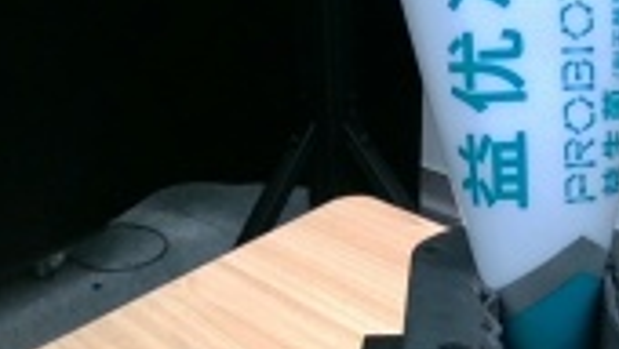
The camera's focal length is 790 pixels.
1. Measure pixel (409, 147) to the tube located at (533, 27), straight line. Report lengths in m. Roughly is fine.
1.5 meters
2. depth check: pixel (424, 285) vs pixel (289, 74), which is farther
Pixel (289, 74)
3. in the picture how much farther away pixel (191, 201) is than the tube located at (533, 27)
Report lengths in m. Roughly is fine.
1.9 meters
